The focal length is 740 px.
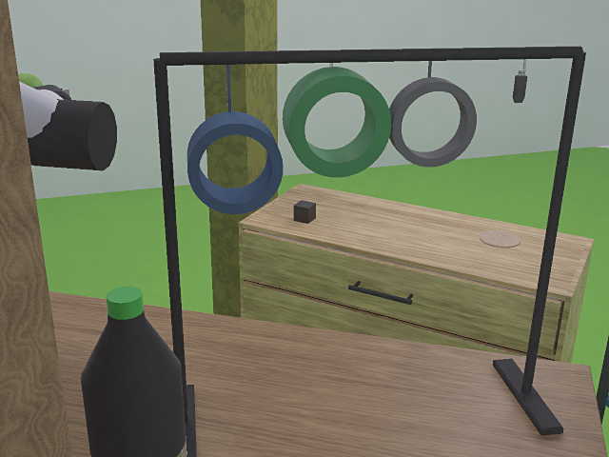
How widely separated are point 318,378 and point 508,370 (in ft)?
0.89

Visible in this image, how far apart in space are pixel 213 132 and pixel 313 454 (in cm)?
41.8

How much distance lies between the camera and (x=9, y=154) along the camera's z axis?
0.27m

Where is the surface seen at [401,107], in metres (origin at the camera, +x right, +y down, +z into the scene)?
(0.104, -0.131, 0.798)

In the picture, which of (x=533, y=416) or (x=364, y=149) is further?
(x=533, y=416)

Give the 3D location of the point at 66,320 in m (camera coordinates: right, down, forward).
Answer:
(-0.384, 0.148, 1.193)

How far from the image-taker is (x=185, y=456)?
0.69 m

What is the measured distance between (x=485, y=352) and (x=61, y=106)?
0.70 m

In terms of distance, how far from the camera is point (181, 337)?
2.920 feet

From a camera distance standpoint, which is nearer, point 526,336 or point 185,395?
point 185,395

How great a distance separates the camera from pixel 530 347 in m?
0.98

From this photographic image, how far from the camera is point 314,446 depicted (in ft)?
3.03

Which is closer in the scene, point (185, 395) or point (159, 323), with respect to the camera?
point (185, 395)

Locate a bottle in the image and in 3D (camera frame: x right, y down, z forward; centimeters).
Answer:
(132, 386), at (-14.5, 13.3, 62.4)

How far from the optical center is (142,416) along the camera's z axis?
63.2cm

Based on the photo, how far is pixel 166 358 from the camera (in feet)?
2.13

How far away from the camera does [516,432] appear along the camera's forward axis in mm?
951

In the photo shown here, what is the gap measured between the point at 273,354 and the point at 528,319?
618mm
